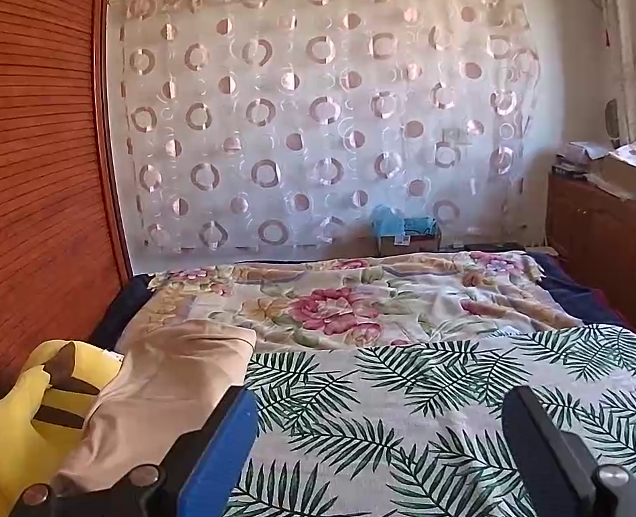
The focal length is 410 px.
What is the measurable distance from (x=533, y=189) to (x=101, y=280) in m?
1.995

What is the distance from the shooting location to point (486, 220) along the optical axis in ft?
6.554

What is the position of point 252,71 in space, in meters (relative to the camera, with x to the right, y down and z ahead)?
(-0.324, -0.860, 1.764)

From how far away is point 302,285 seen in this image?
4.206 ft

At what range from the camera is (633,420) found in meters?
0.289

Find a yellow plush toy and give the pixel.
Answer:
(21, 430)

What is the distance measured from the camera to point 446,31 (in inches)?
67.05

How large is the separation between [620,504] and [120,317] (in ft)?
3.673

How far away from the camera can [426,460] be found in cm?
30.2

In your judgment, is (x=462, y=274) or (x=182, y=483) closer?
(x=182, y=483)

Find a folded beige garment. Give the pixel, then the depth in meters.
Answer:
[159,404], 0.377 meters

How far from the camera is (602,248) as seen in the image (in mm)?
1531

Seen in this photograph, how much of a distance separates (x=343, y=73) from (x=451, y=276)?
1.098 metres

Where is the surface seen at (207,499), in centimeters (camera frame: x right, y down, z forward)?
(-2.7, 5.4, 8.2)

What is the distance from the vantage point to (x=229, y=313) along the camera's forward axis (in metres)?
1.113

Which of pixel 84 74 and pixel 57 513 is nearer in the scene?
pixel 57 513

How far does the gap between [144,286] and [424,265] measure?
89.5cm

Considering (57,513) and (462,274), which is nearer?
(57,513)

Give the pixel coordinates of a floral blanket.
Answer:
(356, 303)

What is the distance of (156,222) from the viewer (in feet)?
6.478
